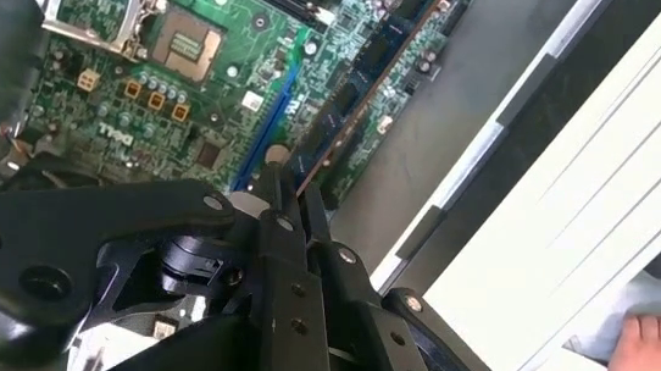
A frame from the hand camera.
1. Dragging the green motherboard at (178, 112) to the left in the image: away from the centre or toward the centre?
away from the centre
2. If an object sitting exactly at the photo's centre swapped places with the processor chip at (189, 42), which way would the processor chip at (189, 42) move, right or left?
right
